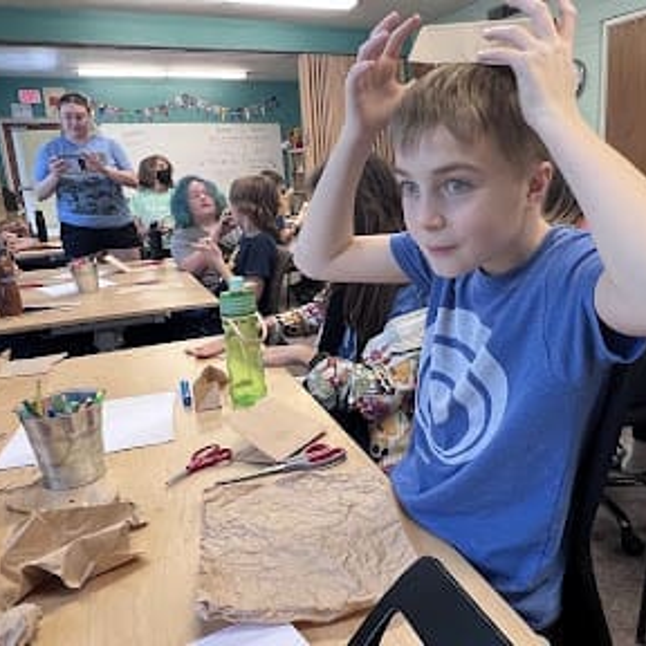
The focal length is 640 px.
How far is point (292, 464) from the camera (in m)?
0.983
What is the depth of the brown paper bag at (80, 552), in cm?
74.1
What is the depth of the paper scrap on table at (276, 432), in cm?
107.4
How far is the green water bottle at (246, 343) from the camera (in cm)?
131.1
